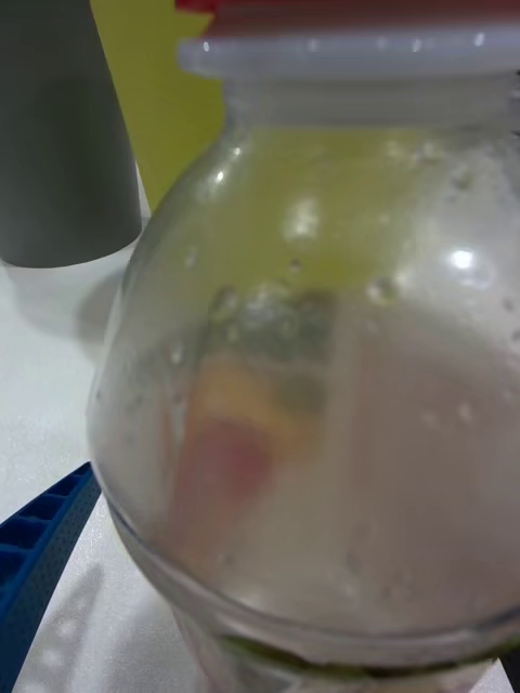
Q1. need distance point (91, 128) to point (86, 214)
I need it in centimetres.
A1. About 7.6 centimetres

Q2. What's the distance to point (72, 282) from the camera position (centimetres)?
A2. About 39.6 centimetres

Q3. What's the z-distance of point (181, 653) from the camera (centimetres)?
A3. About 15.8 centimetres

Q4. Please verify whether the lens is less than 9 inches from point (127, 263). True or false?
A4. False

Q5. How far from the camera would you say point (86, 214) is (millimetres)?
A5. About 402 millimetres

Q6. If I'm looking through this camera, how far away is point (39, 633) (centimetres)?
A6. About 16.4 centimetres

